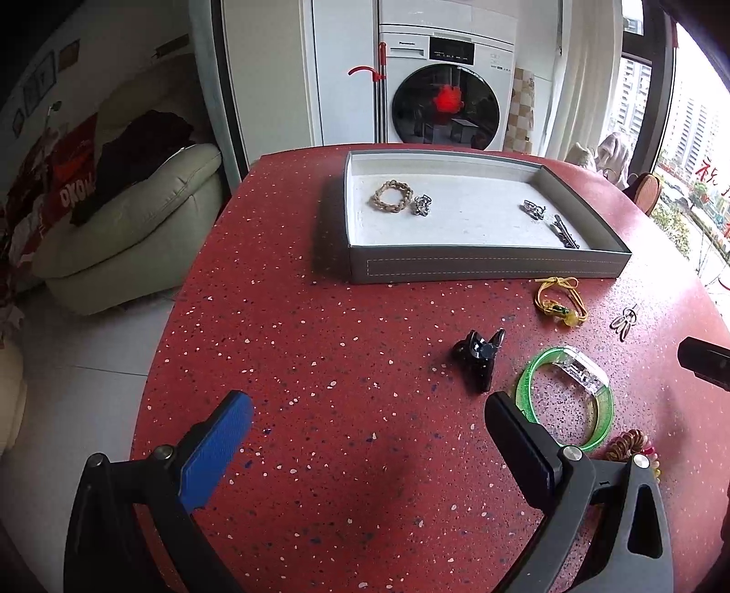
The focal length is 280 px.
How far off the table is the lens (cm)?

15.5

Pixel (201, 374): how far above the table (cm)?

0.0

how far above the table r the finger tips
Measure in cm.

3.1

